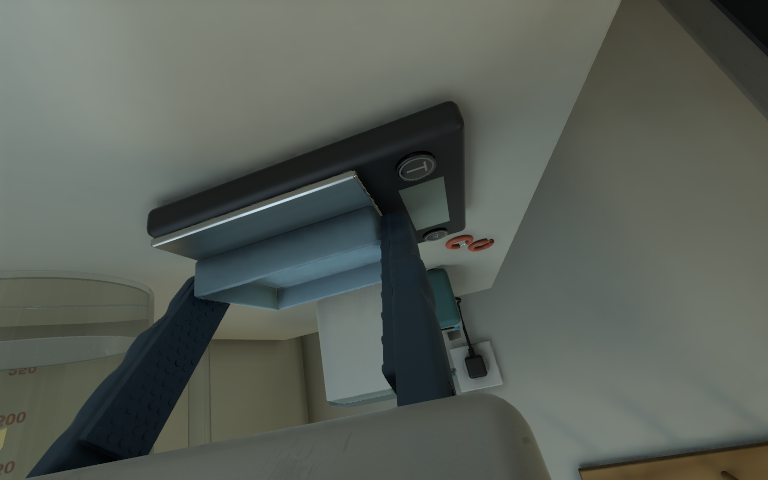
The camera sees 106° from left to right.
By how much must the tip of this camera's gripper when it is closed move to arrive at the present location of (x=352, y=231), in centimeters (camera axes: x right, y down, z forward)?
(-1.5, -0.1, -1.4)

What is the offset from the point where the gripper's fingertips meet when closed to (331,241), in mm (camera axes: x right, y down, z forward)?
(-24, 3, -13)

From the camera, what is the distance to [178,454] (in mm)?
61

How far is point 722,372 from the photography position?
0.50 meters

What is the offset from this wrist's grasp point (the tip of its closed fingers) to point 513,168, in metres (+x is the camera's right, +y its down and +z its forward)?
(0.071, -0.038, 0.027)

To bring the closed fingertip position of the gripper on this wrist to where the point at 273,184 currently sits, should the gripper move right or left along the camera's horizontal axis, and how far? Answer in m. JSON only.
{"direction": "left", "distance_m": 0.043}

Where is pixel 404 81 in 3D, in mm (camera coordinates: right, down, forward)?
(7, -52, 97)

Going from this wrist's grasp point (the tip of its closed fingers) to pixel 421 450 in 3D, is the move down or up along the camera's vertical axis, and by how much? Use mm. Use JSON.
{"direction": "down", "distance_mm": 35}

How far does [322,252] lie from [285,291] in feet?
0.28

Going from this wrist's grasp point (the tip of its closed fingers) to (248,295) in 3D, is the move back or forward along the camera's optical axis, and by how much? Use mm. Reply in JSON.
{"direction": "forward", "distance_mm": 30}

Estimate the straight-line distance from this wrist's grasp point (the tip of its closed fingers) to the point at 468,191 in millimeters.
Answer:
70

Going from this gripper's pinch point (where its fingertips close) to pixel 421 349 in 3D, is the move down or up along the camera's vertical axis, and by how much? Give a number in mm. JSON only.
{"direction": "down", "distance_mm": 29}

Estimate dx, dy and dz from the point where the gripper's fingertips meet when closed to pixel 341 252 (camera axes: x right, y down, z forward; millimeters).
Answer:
(-19, 8, -15)

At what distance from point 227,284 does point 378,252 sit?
3.11 inches

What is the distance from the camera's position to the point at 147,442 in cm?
10.1

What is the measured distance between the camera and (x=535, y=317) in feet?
1.97

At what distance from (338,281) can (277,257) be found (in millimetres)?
63

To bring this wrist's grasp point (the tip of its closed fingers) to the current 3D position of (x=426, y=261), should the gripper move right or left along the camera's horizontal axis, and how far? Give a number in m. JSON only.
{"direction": "right", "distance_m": 0.042}

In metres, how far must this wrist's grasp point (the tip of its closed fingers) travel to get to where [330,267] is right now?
0.06

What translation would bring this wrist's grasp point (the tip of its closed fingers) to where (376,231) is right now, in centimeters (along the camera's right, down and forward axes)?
(-0.4, -0.1, -1.6)
